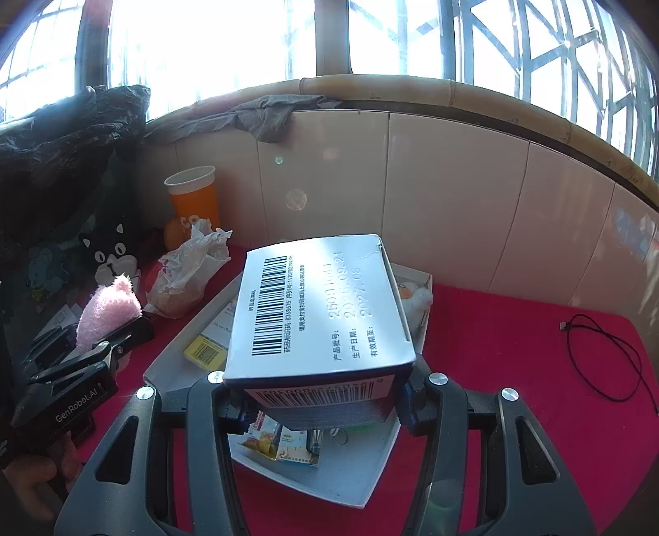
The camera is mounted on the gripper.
**Question:** depth from camera for the pink plush at (109, 311)
In millimetres, please. Tell me briefly.
**Answer:** It's roughly 127mm from the lens.

**Question:** Which one is closer to the lens, the spot at (197, 317) or the white medicine box at (321, 313), in this image? Tell me briefly.
**Answer:** The white medicine box at (321, 313), by the look of it.

**Question:** Looking at this photo, what's the depth of the spot at (193, 182) (millimetres)? Tell me briefly.
**Answer:** Roughly 320mm.

**Question:** Which sits further from the lens, the spot at (337, 218) or the spot at (324, 263)? Tell me briefly.
**Answer:** Probably the spot at (337, 218).

**Question:** How long would a straight line from the pink plush at (109, 311) to the spot at (193, 182) be (millimetres)? Tell me briefly.
**Answer:** Approximately 252mm.

**Question:** what is distance of the spot at (323, 380) to the camera
In millimetres, please. Tell me briefly.
**Answer:** Roughly 65mm from the viewpoint.

